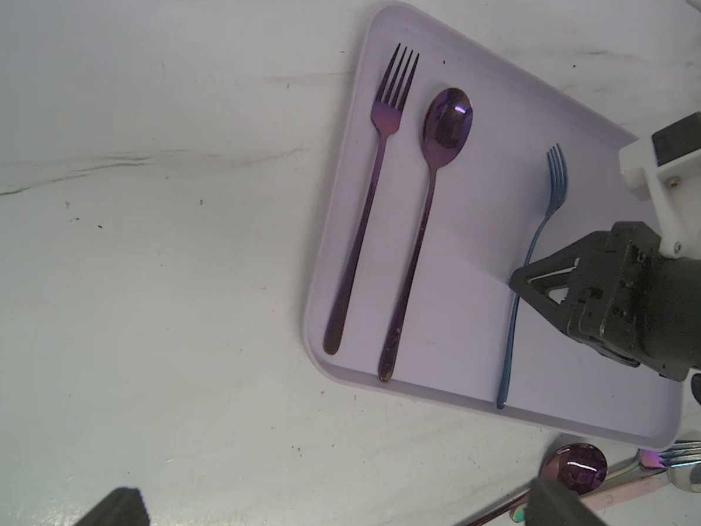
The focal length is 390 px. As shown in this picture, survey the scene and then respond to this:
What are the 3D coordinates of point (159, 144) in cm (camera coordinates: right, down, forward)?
(-11.8, -6.8, 23.2)

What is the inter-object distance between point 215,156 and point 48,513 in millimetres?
212

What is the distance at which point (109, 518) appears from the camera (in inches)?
2.85

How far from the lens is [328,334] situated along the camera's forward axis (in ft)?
0.874

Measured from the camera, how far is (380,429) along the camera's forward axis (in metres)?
0.281

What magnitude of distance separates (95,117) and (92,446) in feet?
0.579

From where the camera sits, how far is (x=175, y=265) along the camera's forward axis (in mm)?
230

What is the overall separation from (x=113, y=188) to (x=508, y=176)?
12.08 inches

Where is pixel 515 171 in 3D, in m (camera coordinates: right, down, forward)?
(0.140, -0.074, 0.361)

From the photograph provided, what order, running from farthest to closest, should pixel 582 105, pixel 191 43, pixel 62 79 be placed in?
pixel 582 105 → pixel 191 43 → pixel 62 79

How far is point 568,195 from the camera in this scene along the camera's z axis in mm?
389

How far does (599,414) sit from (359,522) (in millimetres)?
249

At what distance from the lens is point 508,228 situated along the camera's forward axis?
351mm

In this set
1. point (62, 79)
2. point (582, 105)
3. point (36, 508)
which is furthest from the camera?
point (582, 105)

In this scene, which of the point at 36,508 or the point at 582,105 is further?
the point at 582,105

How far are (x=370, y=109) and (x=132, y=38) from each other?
16.5 cm

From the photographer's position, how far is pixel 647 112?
461mm

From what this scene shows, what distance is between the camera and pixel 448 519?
0.985 feet

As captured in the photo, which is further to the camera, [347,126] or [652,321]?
[347,126]

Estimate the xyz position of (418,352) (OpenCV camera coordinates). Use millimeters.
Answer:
(49, 63, 300)

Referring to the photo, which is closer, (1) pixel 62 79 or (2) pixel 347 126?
(1) pixel 62 79

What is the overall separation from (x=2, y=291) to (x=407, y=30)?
1.072 feet

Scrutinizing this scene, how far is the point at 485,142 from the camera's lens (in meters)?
0.350
